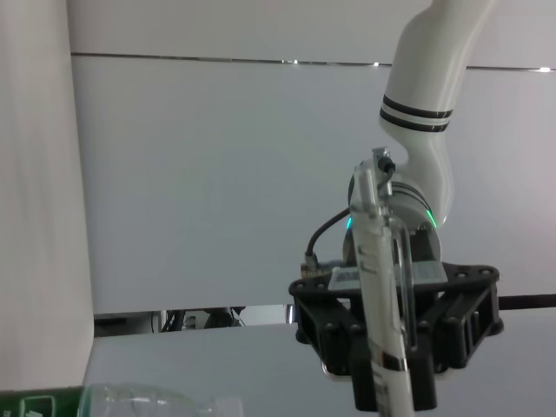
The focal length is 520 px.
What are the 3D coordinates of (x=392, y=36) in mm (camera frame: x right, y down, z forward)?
(158, -252, 772)

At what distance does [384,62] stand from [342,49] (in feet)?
0.222

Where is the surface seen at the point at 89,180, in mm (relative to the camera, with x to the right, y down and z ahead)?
(-288, -44, 786)

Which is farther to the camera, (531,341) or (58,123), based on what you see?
(531,341)

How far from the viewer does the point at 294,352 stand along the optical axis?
835mm

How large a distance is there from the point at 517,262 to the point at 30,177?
80.5cm

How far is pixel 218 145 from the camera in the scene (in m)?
0.795

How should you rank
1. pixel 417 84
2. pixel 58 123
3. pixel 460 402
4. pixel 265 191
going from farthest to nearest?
pixel 265 191
pixel 460 402
pixel 58 123
pixel 417 84

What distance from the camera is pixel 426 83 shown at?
0.427 metres

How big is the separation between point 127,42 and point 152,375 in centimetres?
47.6

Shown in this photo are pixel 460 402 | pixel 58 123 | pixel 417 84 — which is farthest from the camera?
pixel 460 402

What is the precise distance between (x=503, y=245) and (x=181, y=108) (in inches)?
23.61

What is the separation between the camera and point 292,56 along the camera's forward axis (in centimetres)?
76.7

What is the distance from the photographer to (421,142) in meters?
0.453

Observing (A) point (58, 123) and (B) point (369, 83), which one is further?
(B) point (369, 83)

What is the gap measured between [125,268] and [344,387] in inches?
15.24

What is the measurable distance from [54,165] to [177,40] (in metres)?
0.255

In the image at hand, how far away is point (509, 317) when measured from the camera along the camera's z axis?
3.091 ft

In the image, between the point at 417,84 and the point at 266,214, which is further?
the point at 266,214

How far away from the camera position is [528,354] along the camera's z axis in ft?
2.759

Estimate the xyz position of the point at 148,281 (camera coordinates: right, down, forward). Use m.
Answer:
(-0.222, 0.116, 0.861)

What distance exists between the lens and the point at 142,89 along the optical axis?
2.473ft

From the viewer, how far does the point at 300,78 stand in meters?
0.778
